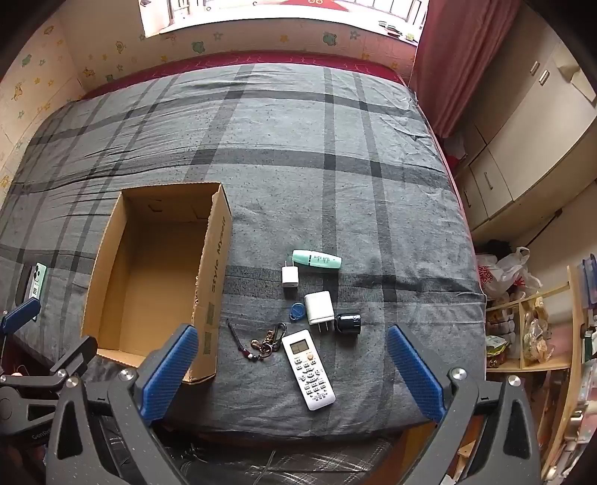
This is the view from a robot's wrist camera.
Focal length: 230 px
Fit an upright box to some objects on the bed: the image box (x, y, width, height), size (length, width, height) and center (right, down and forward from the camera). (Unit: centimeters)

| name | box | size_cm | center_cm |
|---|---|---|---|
| white remote control | [282, 329, 53, 81] | [13.6, 4.7, 1.7] | [1.8, 20.7, 33.3] |
| black cylindrical object | [334, 313, 27, 22] | [4.2, 3.5, 3.0] | [8.1, 13.6, 36.2] |
| mint green tube | [292, 250, 50, 19] | [8.8, 2.4, 1.7] | [3.3, 3.2, 41.4] |

